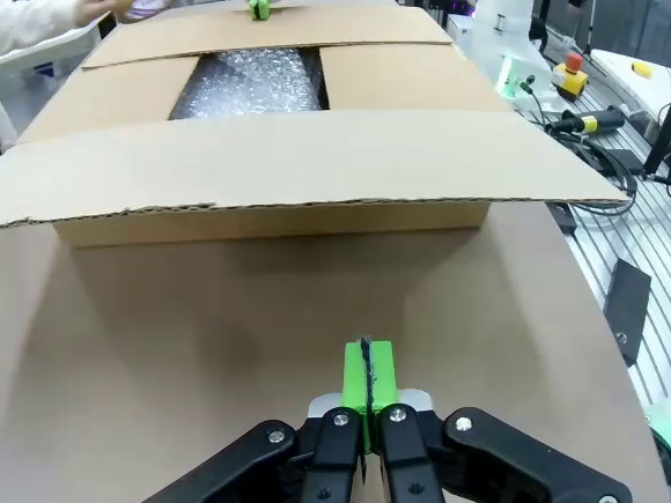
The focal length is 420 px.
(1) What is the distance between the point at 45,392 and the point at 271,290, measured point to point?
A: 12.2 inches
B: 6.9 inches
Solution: B
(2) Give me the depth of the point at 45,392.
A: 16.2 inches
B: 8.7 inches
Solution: B
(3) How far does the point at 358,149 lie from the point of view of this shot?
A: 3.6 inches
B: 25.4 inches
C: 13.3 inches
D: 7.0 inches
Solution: D
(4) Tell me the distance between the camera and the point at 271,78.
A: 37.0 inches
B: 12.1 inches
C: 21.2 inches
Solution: B
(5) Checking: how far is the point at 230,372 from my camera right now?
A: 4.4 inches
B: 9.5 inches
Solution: B
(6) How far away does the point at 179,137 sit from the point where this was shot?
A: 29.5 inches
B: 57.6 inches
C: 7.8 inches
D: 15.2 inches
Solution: C
